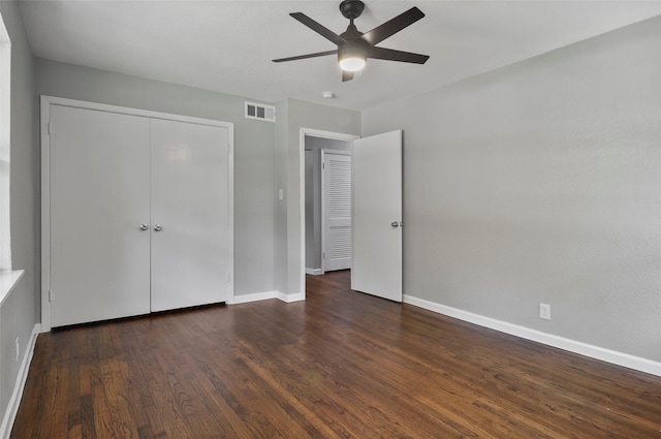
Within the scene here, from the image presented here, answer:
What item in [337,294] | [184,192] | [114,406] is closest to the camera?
[114,406]

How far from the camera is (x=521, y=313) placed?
3240 millimetres

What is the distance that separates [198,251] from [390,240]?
7.29 ft

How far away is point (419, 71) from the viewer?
3.51 meters

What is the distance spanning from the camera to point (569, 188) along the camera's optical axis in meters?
2.92

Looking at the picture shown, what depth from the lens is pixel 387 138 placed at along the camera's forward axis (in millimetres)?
4426

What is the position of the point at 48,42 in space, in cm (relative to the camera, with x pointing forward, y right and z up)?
(291, -225, 141)

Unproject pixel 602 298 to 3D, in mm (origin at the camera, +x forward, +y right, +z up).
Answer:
(2746, 2042, -589)

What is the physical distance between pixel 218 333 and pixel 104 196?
5.65 ft

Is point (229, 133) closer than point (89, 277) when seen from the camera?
No

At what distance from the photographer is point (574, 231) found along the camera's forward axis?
2893 millimetres

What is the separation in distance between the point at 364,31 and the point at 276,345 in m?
2.55

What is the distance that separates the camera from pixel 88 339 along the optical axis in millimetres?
3143

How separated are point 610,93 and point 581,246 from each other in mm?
1157

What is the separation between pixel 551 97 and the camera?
3035mm

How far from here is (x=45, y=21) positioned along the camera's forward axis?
257 cm

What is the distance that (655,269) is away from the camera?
2512 millimetres

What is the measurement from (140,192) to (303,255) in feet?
6.28

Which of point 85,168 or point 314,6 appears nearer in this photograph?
point 314,6

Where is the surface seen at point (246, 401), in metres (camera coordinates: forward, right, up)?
(2.15, -0.49, -1.07)

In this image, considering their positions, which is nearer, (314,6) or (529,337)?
(314,6)

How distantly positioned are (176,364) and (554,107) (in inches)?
141

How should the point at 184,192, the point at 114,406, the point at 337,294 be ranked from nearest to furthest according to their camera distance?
the point at 114,406 → the point at 184,192 → the point at 337,294
